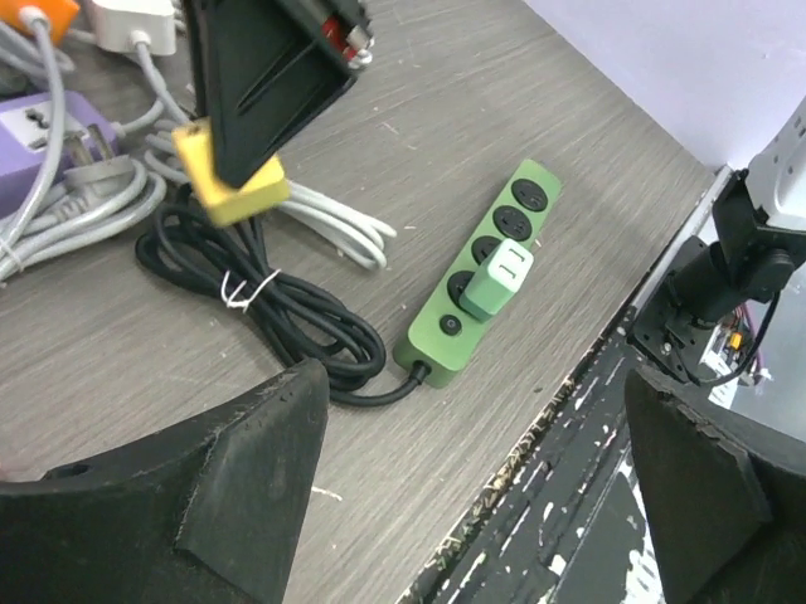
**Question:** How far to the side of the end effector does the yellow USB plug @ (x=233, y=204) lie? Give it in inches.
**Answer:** 4.5 inches left.

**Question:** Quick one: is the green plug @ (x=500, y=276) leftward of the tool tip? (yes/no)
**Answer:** No.

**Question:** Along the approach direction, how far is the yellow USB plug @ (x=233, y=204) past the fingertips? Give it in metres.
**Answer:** 0.117 metres.

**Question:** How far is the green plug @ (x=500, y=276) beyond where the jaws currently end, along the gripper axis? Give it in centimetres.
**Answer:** 15.7 centimetres.

